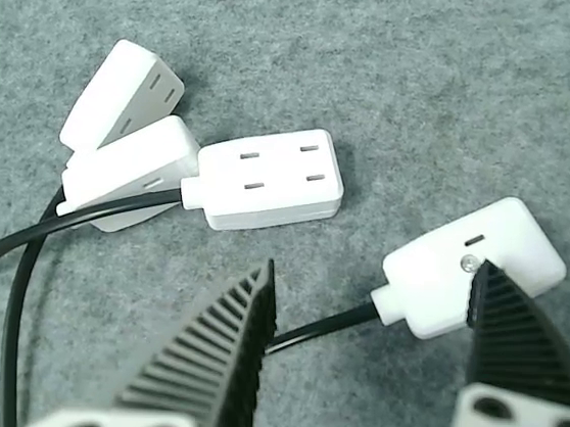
If a tool must reach the white connector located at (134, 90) from the side facing the white plug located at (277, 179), is that right or left, from the camera's view?
right
Suppose I rotate this shot 90° counterclockwise to make it portrait. Will the white plug sit lower or higher in the frame than the white connector?
higher
